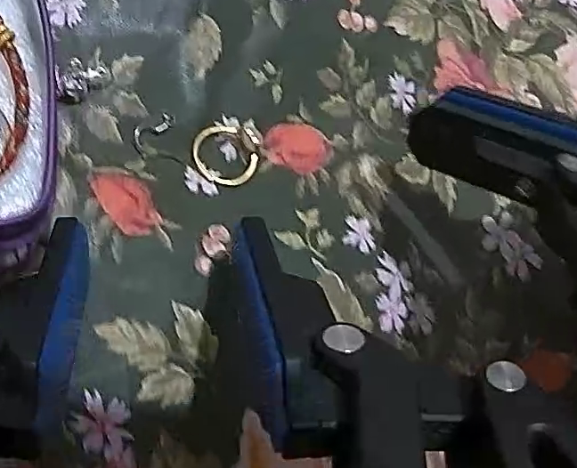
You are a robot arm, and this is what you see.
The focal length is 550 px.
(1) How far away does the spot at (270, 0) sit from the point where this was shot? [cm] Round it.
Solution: The spot at (270, 0) appears at a camera distance of 17 centimetres.
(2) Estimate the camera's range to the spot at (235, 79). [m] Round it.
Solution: Measured from the camera, the spot at (235, 79) is 0.16 metres away.
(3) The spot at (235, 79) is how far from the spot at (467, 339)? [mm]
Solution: From the spot at (467, 339) to the spot at (235, 79) it is 114 millimetres.
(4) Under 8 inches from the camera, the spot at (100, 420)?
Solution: yes
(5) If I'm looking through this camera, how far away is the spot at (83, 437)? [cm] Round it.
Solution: Along the camera's viewing axis, the spot at (83, 437) is 11 centimetres out.
